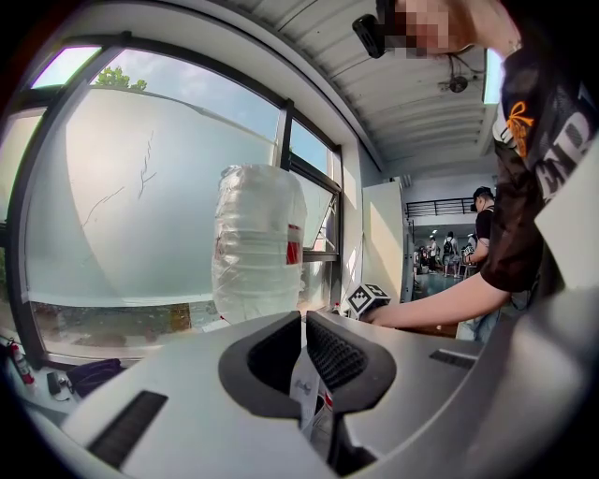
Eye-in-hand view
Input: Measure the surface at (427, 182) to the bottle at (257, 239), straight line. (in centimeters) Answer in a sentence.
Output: distance from the surface at (427, 182) to the bottle at (257, 239) is roughly 714 centimeters
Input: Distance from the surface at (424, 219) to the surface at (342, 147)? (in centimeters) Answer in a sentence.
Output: The distance of the surface at (342, 147) from the surface at (424, 219) is about 528 centimeters.
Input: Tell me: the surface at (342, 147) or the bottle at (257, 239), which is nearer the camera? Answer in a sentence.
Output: Measured from the camera, the closer of the surface at (342, 147) and the bottle at (257, 239) is the bottle at (257, 239).
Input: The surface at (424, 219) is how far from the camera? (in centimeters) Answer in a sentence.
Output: Seen from the camera, the surface at (424, 219) lies at a depth of 464 centimeters.
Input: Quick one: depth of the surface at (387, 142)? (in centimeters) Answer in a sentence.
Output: Looking through the camera, the surface at (387, 142) is about 185 centimeters away.
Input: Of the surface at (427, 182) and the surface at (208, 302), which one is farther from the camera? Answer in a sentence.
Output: In this photo, of the surface at (208, 302) and the surface at (427, 182), the more distant one is the surface at (427, 182).
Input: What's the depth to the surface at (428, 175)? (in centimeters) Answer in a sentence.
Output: The surface at (428, 175) lies at roughly 435 centimeters from the camera.
